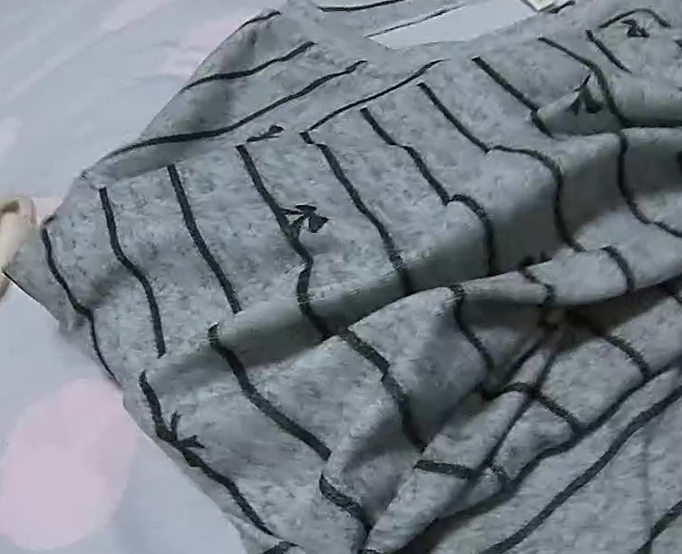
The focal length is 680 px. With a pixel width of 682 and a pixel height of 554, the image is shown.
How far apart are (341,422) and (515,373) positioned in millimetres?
50

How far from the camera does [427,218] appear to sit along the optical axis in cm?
20.4

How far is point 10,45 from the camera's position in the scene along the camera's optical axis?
585 mm

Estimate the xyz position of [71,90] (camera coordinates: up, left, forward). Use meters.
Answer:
(0.141, 0.190, 0.448)

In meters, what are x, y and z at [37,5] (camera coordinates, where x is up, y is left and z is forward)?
(0.308, 0.320, 0.643)

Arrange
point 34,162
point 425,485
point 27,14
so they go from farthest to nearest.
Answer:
point 27,14 → point 34,162 → point 425,485

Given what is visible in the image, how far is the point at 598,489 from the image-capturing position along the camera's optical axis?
16.3 cm

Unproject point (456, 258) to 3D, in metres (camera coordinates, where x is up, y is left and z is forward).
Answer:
(0.006, -0.032, 0.188)

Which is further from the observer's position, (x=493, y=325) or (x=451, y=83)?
(x=451, y=83)

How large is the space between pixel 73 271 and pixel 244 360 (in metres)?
0.09

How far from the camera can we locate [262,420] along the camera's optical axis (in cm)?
17.2

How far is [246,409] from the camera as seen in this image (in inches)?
6.87

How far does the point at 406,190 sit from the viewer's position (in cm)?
22.3

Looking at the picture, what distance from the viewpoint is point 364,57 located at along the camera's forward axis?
323 mm

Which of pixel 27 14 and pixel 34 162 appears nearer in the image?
pixel 34 162

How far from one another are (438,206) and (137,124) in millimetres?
231

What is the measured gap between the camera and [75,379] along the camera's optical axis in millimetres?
256

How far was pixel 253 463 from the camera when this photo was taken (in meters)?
0.17

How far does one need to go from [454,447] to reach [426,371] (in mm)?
21

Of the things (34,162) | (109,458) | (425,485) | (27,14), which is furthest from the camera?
(27,14)

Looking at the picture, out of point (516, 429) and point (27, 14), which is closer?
point (516, 429)

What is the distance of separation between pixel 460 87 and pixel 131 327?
0.15m

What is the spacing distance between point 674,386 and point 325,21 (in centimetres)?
24.9
